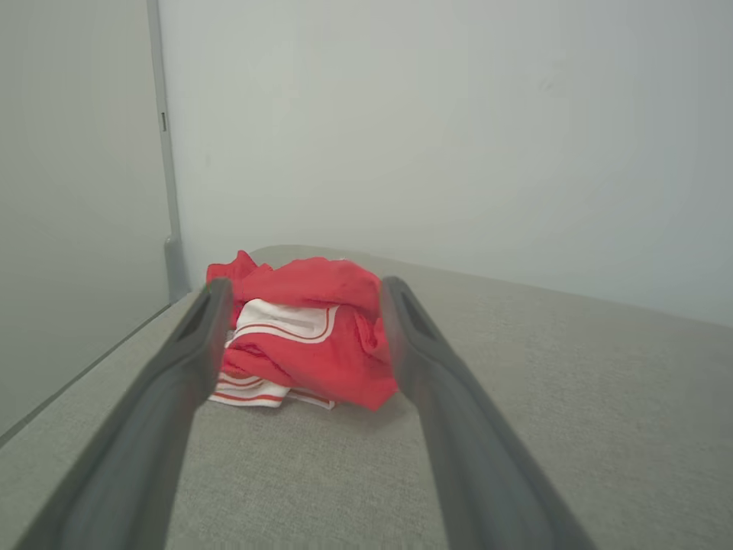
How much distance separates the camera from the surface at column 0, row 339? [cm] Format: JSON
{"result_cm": 50.1}
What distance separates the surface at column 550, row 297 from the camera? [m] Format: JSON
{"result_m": 0.489}
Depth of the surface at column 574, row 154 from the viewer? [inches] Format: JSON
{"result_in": 23.7}
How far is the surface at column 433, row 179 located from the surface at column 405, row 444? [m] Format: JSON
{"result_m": 0.494}
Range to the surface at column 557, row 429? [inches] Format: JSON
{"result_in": 11.5}
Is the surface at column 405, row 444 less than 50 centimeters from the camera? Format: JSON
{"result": true}
